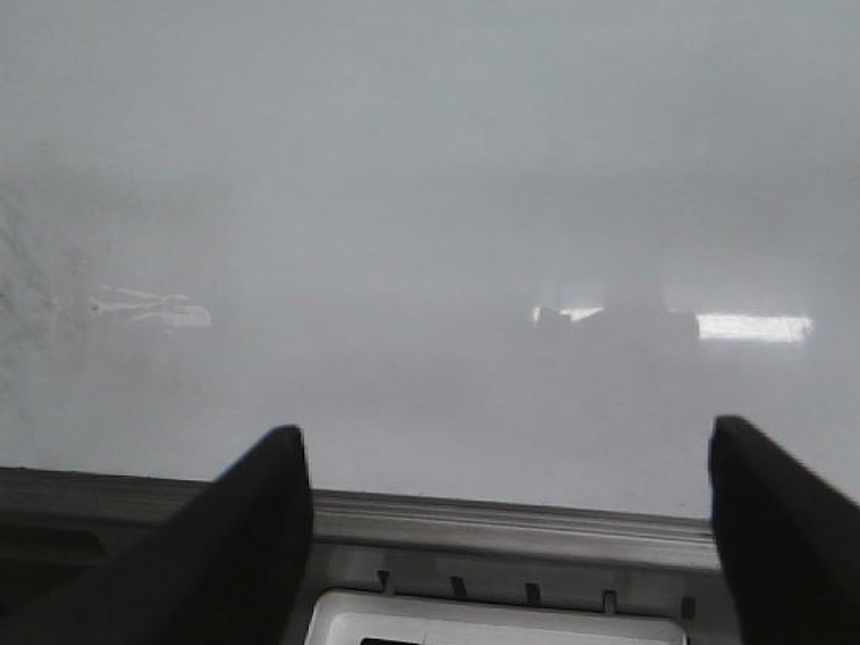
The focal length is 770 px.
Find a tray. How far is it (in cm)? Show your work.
Position in the image: (493, 622)
Endpoints: (309, 625), (678, 625)
Apparent span = 678 - 309 = 369 px
Physical span ≈ 19.5 cm
Depth = focal length · physical span / apparent span = 770 · 19.5 / 369 = 40.7 cm
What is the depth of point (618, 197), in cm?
28.8
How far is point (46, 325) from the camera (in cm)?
32.8
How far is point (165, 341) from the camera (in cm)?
31.9
